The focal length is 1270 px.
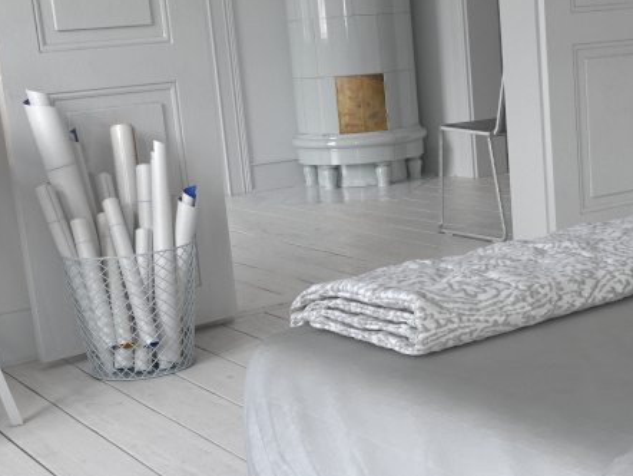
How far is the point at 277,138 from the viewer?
756 cm

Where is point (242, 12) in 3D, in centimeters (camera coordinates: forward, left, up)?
(739, 41, 127)

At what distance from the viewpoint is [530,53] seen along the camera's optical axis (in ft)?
15.4

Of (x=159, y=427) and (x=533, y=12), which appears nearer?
(x=159, y=427)

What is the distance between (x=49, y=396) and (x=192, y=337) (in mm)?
432

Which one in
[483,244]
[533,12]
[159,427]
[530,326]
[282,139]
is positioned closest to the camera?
[530,326]

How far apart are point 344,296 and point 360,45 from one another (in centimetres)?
563

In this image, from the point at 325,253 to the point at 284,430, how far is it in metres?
3.79

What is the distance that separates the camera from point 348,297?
156cm

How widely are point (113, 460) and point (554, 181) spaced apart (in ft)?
7.73

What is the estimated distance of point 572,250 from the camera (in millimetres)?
1588

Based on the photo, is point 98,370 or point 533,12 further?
point 533,12

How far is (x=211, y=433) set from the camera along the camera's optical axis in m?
2.98

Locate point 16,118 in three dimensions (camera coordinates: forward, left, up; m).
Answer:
(3.63, 0.82, 0.32)

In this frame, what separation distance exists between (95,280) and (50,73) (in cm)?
62

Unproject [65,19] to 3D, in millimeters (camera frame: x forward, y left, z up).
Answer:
(3698, 694, 604)

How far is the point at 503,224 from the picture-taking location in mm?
5066

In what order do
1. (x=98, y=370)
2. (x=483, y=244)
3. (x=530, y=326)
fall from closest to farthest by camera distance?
1. (x=530, y=326)
2. (x=98, y=370)
3. (x=483, y=244)

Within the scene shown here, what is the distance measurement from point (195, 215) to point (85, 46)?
1.91 ft

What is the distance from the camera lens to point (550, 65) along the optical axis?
460 centimetres

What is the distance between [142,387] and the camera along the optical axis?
3.44 meters

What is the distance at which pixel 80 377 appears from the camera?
3.62 meters

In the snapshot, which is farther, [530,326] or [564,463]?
[530,326]
